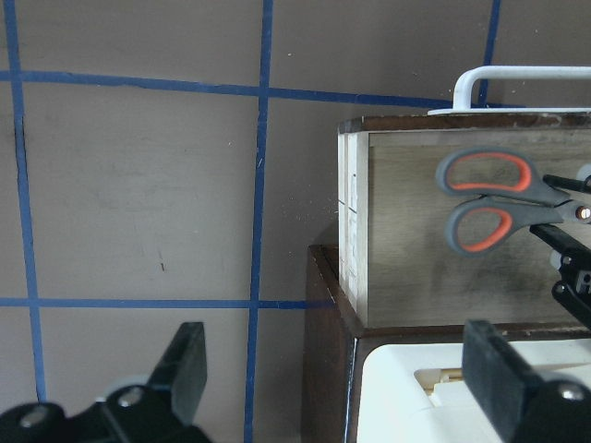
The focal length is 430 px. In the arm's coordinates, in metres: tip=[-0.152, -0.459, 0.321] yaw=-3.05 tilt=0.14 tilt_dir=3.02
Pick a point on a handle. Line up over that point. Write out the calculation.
Handle: pixel (530, 188)
Spot straight below the gripper: (278, 188)
Offset right in the image ≈ 0.179 m
Offset up in the image ≈ 0.019 m
Image right, in the arm's axes = (cos(yaw), sin(yaw)) = (cos(-3.05), sin(-3.05)) = (-0.996, -0.091)
Image up, in the arm's axes = (-sin(yaw), cos(yaw)) = (0.091, -0.996)
Move = offset right × image right + offset up × image up = 0.179 × (-0.996, -0.091) + 0.019 × (0.091, -0.996) = (-0.177, -0.035) m
Goal = tip + move = (-0.152, -0.459) + (-0.177, -0.035) = (-0.329, -0.494) m
Length of the move = √((-0.177)² + (-0.035)²) = 0.180 m
Lined up to begin with (within 0.02 m)? 0.180 ≥ 0.02, so no
